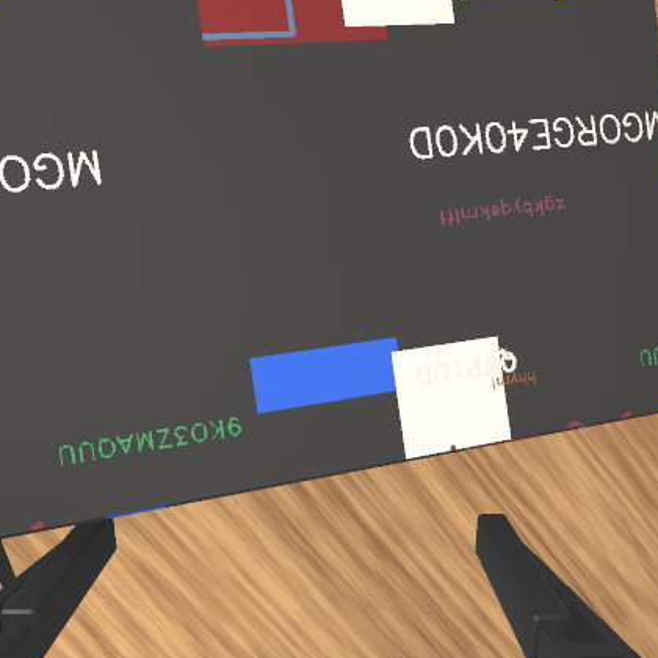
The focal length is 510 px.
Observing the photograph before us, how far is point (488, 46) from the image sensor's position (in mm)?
117

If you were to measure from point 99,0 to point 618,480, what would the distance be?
0.563 feet

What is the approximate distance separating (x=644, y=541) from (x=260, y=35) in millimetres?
165

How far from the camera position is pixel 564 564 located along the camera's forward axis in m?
0.140

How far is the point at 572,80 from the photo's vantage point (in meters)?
0.121

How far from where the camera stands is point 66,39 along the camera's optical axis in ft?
0.325

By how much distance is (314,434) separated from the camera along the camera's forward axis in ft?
0.342

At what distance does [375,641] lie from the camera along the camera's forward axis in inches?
5.05

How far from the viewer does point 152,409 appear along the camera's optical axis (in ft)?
0.322

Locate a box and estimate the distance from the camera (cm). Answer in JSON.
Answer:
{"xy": [290, 195], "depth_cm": 10.6}

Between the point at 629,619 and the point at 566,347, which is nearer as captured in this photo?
the point at 566,347

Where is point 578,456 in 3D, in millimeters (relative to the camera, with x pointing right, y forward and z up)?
(70, 143, -36)

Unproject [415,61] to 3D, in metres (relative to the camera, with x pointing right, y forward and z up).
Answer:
(0.019, 0.113, 0.057)

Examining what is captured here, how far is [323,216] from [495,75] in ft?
0.168

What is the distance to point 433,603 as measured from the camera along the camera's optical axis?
0.132 meters

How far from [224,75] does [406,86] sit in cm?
3.8

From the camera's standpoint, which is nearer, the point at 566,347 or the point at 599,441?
the point at 566,347
